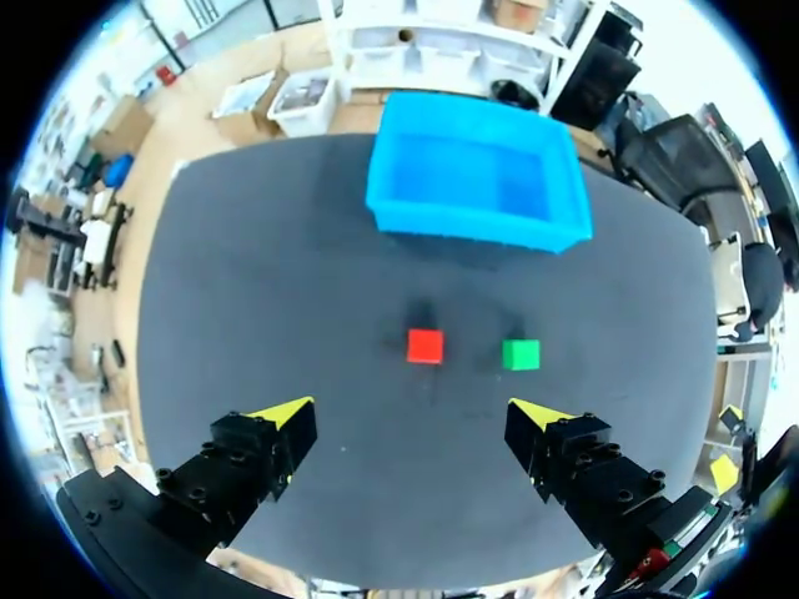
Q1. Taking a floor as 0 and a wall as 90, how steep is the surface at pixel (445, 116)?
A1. ~86 deg.

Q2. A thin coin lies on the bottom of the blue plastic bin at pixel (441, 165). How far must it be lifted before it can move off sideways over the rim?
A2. ~2.7 inches.

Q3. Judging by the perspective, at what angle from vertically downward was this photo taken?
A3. ~8 deg.

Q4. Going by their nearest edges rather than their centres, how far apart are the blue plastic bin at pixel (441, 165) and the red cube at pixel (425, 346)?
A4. ~3.9 inches.

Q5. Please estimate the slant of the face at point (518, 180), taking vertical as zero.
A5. ~88 deg.

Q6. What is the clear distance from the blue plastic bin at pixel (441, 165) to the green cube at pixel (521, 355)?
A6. ~4.0 inches.

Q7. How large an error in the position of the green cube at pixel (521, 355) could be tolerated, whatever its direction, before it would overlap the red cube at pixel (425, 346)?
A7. ~2.7 inches.

